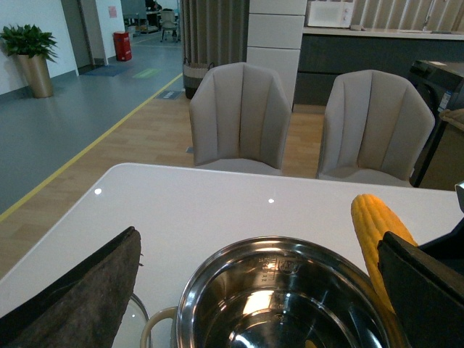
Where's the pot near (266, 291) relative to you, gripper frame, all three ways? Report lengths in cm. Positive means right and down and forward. +4.1, +26.9, +19.0
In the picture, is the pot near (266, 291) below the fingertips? yes
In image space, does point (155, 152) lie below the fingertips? no
